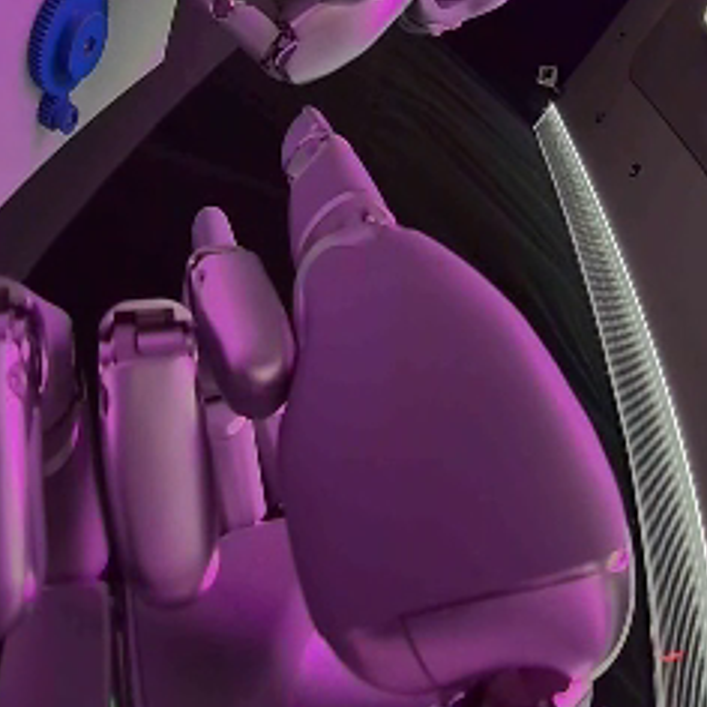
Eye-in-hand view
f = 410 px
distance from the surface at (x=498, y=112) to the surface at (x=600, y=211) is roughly 0.90 m
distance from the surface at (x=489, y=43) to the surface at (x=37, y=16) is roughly 3.04 m
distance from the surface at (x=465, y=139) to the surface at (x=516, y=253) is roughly 0.55 m
